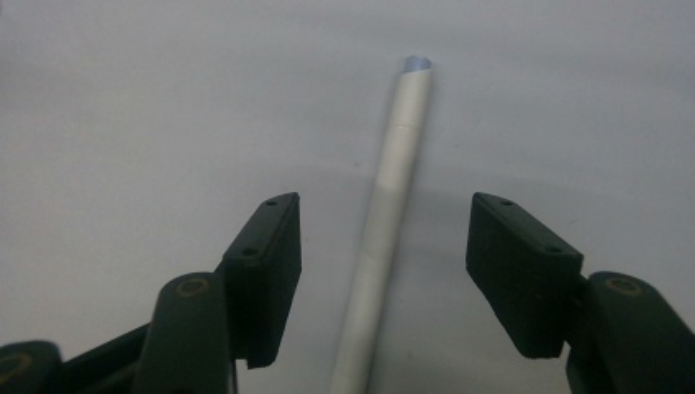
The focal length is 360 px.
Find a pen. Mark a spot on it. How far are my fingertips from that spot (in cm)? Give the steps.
Where the fingertips would meet: at (375, 217), depth ~ 11.2 cm
Pen: at (386, 222), depth ~ 13.7 cm
Ahead = object depth - fingertip depth = 13.7 - 11.2 = 2.5 cm
Right of the fingertips ~ 0.6 cm
Down from the fingertips ~ 0.3 cm
Total distance = sqrt(ahead**2 + right**2 + down**2) = sqrt(2.5**2 + 0.6**2 + 0.3**2) = 2.6 cm
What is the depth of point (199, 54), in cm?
15.2
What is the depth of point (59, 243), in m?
0.147
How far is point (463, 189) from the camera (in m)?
0.142
